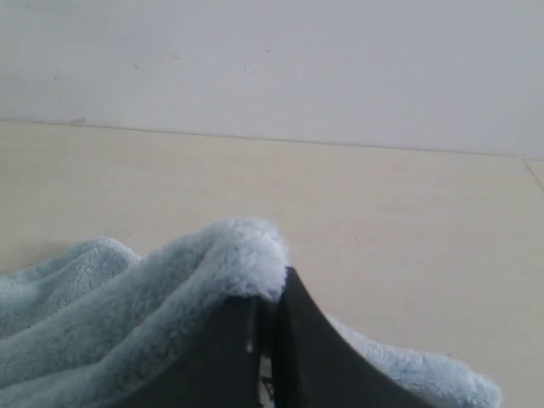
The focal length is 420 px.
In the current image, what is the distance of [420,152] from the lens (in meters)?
0.564

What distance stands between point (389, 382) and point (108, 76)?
1.653 feet

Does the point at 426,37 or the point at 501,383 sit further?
the point at 426,37

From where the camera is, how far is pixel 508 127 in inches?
20.99

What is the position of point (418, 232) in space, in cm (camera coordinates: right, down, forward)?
(16.1, 4.8, 45.9)

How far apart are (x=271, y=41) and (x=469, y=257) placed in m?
0.311

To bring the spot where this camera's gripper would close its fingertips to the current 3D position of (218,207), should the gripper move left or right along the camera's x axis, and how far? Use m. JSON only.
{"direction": "left", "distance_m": 0.058}

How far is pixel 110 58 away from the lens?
477 millimetres

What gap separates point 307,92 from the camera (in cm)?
50.7

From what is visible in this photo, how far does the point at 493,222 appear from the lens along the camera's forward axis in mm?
478

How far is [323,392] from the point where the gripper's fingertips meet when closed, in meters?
0.058

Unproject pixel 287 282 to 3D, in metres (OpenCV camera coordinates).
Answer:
(0.004, 0.024, 0.105)

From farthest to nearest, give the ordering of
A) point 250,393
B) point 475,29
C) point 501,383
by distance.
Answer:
point 475,29, point 501,383, point 250,393

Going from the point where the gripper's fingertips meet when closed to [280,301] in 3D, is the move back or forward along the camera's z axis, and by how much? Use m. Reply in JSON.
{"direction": "back", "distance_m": 0.023}

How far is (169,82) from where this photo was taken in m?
0.498

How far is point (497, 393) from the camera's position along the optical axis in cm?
33.6

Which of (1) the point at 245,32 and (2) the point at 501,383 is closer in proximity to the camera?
(2) the point at 501,383

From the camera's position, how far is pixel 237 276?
0.103m

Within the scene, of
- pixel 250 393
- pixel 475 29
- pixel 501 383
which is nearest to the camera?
pixel 250 393

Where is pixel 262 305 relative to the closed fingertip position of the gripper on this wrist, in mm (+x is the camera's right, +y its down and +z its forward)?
(-1, -5, -24)

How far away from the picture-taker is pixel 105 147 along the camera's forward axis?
527 millimetres

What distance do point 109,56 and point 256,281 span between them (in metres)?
0.448

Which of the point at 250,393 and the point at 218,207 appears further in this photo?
the point at 218,207

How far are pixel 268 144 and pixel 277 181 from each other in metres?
0.074

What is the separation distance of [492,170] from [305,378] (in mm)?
558

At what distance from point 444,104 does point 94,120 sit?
1.439 feet

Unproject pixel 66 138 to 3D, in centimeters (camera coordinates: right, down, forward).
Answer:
(-25.8, -6.4, 53.4)
